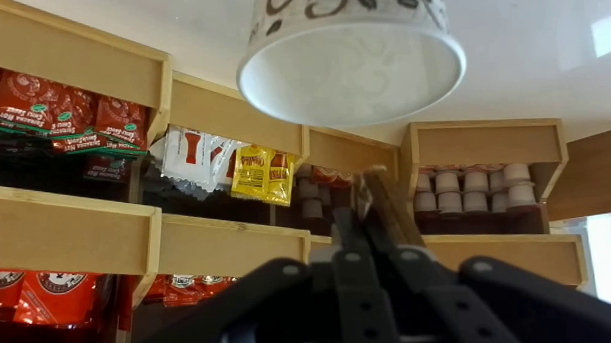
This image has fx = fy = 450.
Question: From this vantage point, how far off is the spot at pixel 392,169?
Answer: Approx. 0.581 m.

Question: Is the spot at pixel 338,102 nearer the camera than the sachet @ 388,201, or is it the reverse?
Answer: The sachet @ 388,201.

Question: what is distance between the cup @ 351,74 and the sachet @ 388,201
Answer: Approx. 0.079 m.

Question: Is the spot at pixel 364,152 less than 1.4 m away from where the picture was taken?
Answer: Yes.

Question: Is it more than 0.44 m from the camera to the spot at pixel 569,19?
Answer: No.

Question: Is the cup @ 351,74 or is the spot at pixel 518,167 the farther one from the camera?
Answer: The spot at pixel 518,167.

